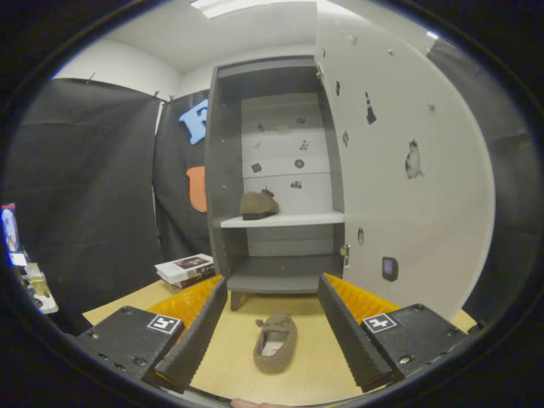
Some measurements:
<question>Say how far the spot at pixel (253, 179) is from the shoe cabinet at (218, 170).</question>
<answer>23.9 centimeters.</answer>
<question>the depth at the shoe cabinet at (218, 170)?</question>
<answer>53.0 centimeters.</answer>
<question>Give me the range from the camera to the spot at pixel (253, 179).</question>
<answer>75.5 centimeters.</answer>
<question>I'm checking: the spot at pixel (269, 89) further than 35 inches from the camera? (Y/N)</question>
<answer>N.</answer>
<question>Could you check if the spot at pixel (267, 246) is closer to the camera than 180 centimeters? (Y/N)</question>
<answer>Y.</answer>
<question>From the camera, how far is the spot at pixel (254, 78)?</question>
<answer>53.0 centimeters.</answer>
